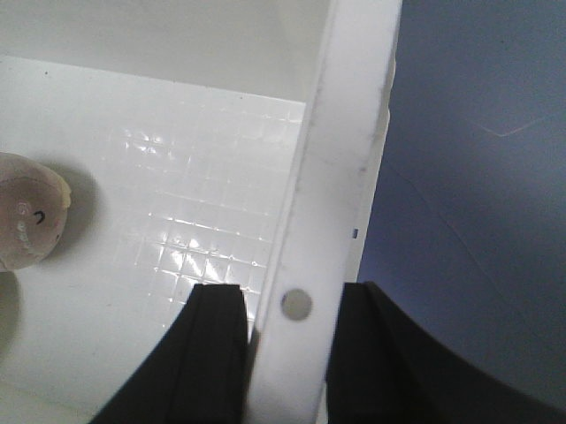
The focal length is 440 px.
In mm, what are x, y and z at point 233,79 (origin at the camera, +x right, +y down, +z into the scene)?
(-35, -84, 311)

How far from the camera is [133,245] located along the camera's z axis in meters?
0.338

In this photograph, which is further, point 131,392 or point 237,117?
point 237,117

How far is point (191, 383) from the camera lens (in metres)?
0.072

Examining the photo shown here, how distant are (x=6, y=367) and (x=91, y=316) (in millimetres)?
82

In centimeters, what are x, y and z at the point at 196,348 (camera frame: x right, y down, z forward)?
(-1.6, 2.8, 8.2)

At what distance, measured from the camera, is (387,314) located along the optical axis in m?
0.093

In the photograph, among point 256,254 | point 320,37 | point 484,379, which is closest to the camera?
point 484,379

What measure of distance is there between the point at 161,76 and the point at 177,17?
0.101 metres

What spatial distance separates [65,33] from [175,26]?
0.101 m

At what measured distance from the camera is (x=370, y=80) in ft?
0.296

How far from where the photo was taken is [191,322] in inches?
3.56

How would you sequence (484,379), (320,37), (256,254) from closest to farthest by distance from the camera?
(484,379) → (320,37) → (256,254)

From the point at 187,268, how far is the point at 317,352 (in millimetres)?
262

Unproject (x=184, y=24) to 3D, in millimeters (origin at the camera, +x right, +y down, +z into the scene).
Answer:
(-56, -100, 253)

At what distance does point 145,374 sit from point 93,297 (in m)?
0.292

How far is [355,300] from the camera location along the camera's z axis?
10.1 centimetres

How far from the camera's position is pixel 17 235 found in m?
0.287

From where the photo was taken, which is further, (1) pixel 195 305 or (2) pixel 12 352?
(2) pixel 12 352

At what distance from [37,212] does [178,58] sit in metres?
0.142

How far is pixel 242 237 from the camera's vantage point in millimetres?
323

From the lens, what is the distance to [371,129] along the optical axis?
0.088 m

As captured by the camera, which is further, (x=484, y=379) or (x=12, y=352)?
(x=12, y=352)
